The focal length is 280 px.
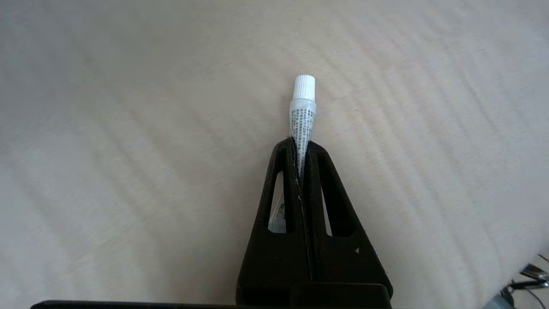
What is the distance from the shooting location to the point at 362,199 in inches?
5.05

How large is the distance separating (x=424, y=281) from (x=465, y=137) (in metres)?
0.076

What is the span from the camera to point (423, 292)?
12.8 cm

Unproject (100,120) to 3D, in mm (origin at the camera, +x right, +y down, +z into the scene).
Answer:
(-74, -16, 118)

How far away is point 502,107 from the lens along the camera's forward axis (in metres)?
0.151

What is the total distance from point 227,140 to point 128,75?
0.053m

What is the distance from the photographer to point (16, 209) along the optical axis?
0.106m

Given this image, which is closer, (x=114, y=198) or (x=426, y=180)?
(x=114, y=198)

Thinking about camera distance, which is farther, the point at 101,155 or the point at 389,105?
the point at 389,105

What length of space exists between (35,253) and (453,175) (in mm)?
184

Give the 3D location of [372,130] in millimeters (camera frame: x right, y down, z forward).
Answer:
(48, -14, 137)

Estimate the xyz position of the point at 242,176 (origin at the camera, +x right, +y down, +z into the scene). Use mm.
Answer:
(-14, 8, 122)

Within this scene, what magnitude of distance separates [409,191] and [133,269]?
4.91 inches

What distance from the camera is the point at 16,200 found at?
0.106 metres

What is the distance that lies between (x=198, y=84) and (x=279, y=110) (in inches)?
1.55

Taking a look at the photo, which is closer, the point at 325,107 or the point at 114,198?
the point at 114,198

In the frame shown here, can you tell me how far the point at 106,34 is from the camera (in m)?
0.128

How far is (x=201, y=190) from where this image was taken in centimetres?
11.8

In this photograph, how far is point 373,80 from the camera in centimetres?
14.4

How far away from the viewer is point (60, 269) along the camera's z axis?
0.103 meters
